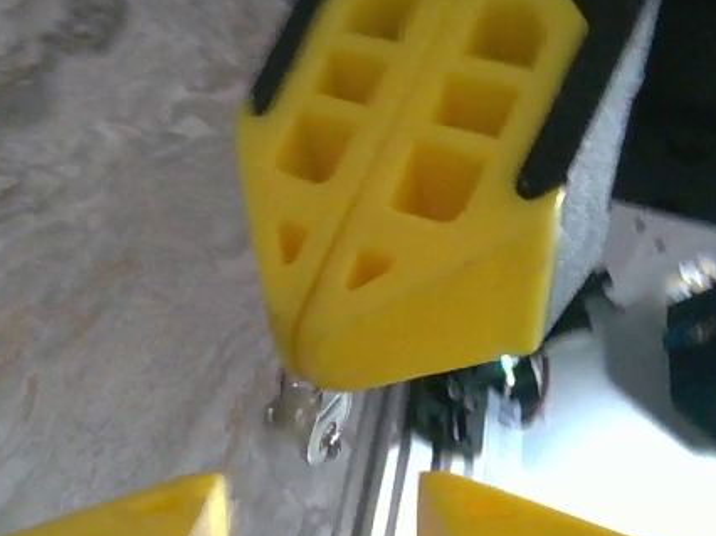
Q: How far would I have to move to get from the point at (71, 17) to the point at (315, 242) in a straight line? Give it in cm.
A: 46.5 centimetres
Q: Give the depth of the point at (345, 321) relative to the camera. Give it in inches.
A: 3.0 inches
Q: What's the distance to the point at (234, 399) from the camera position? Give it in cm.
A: 40.4 centimetres
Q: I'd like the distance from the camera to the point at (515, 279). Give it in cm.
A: 7.6 centimetres
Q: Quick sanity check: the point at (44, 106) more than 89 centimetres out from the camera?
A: no
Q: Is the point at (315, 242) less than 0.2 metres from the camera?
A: yes
